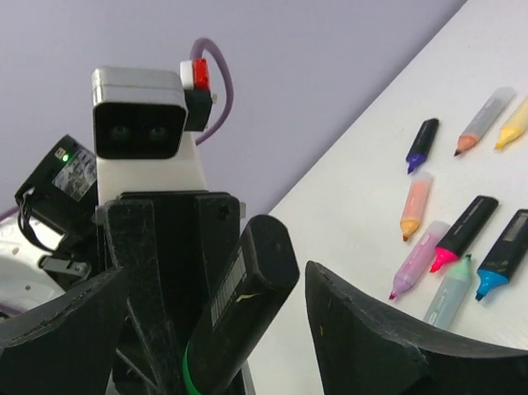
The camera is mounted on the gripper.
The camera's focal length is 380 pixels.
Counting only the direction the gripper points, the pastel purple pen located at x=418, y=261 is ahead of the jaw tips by 14.5 centimetres.
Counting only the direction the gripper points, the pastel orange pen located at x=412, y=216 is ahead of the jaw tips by 21.2 centimetres.
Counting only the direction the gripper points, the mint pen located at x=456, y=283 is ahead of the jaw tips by 10.2 centimetres.
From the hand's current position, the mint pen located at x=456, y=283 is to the right.
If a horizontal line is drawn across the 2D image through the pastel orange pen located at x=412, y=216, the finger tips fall below it.
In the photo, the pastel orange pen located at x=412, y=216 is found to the right of the gripper.
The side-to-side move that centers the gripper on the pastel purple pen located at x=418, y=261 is 21.1 centimetres to the right.
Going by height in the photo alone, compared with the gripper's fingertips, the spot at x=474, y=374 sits lower.
